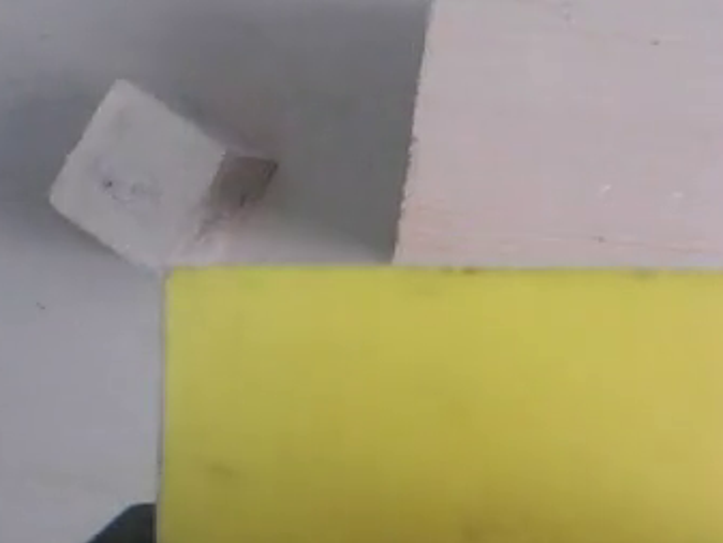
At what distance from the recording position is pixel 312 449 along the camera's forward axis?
0.10 metres

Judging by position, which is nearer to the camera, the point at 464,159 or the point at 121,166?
the point at 464,159

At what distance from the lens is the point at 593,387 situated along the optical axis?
0.10 meters

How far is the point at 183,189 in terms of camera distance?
0.955 feet

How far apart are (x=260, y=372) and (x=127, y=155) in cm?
20.9

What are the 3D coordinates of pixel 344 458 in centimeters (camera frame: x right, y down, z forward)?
(-0.2, 1.7, 9.6)

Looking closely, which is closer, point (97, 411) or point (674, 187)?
point (674, 187)

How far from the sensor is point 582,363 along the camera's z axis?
0.313 feet

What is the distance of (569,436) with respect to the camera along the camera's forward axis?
0.10 metres

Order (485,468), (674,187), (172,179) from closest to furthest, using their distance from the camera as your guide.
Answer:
(485,468) → (674,187) → (172,179)

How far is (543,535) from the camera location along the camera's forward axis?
3.70 inches

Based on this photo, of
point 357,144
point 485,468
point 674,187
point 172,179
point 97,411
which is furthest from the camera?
point 97,411

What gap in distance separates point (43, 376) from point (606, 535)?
0.28 metres

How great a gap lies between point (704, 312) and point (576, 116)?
5.06 inches

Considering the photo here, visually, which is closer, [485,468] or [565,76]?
[485,468]

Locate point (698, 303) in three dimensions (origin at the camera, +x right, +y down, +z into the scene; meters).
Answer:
(0.031, 0.003, 0.095)

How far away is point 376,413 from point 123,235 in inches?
8.35

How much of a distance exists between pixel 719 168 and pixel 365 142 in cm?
12.8

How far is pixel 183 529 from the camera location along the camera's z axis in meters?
0.10

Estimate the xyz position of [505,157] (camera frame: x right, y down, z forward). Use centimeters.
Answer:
(3.0, -2.4, 22.3)

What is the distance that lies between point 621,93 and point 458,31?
0.04 metres

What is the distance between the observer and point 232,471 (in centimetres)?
9.7

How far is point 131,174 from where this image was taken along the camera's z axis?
0.29 metres
